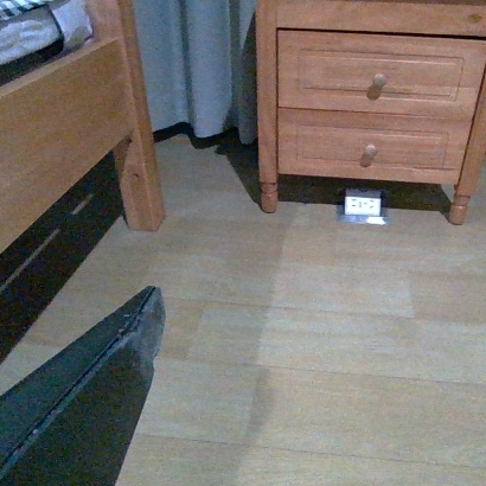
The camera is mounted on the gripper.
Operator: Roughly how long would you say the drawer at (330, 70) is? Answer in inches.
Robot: 14.5
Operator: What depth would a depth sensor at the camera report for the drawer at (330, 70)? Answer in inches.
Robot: 34.2
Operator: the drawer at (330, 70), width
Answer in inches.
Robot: 5.4
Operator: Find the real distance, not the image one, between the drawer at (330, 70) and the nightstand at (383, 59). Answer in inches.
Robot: 3.9
